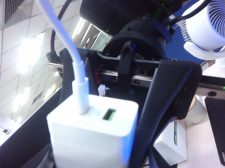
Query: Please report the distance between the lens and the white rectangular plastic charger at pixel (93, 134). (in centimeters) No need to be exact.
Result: Around 7 cm.
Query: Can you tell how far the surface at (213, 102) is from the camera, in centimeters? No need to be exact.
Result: The surface at (213, 102) sits about 62 cm away.
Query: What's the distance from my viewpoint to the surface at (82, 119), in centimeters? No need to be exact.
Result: I'd say 8 cm.
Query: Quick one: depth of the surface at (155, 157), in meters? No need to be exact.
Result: 0.08 m or so.
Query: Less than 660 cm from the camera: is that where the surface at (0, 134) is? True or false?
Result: True.
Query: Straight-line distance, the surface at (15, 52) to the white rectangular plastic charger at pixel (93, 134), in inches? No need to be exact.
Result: 132 in or so.
